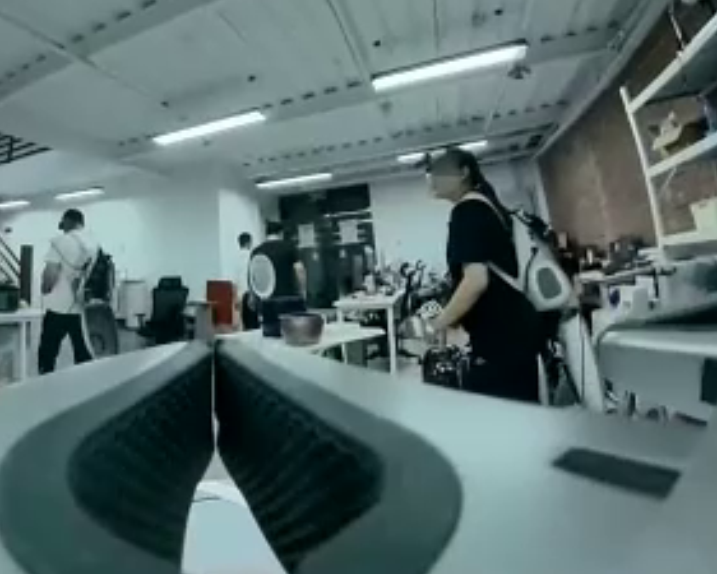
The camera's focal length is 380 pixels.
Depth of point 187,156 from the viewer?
402 centimetres

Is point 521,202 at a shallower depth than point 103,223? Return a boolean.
false

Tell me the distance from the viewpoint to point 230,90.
315 centimetres

